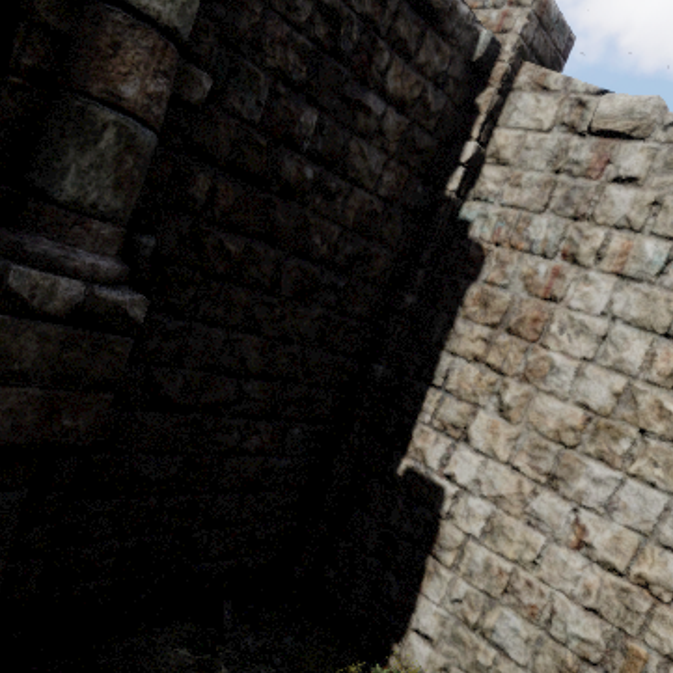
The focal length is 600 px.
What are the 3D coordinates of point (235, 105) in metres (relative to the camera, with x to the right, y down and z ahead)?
(-0.90, -2.03, 5.53)

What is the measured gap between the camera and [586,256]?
6.73 metres

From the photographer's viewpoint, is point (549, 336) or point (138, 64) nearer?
point (138, 64)

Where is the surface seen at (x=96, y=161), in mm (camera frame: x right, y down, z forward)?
(-1636, -1169, 4173)

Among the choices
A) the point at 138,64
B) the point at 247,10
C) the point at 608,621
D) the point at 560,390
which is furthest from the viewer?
the point at 560,390

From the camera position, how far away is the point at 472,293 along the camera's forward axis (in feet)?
24.6

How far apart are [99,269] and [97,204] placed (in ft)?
1.45

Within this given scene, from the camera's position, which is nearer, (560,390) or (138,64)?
(138,64)

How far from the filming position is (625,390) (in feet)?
20.2

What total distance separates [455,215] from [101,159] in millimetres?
4846

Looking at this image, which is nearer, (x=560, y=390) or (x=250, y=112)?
(x=250, y=112)

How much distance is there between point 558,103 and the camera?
24.2 ft

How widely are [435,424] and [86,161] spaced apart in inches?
194

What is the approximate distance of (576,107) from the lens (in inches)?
284

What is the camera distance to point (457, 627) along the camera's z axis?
22.0ft

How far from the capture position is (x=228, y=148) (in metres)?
5.60

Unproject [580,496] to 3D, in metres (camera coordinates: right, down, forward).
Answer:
(2.57, 1.71, 6.17)

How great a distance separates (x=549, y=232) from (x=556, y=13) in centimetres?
306

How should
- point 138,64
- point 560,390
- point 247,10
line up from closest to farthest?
point 138,64, point 247,10, point 560,390

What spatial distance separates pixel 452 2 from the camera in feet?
23.2

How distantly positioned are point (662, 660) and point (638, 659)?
0.21m

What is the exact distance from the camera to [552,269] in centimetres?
694

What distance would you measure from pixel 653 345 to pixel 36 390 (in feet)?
18.6
